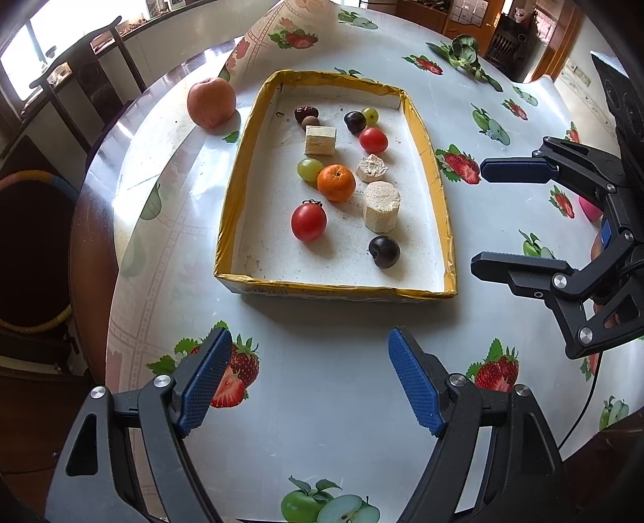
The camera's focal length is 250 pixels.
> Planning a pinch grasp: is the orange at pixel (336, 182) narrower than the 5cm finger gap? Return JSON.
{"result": true}
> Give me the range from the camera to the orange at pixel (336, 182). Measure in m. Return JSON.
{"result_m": 0.211}
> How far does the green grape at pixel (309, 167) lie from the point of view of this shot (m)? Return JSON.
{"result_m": 0.225}
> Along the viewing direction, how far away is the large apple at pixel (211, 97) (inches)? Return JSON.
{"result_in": 9.4}
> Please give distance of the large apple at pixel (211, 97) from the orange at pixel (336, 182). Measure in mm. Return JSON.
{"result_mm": 201}
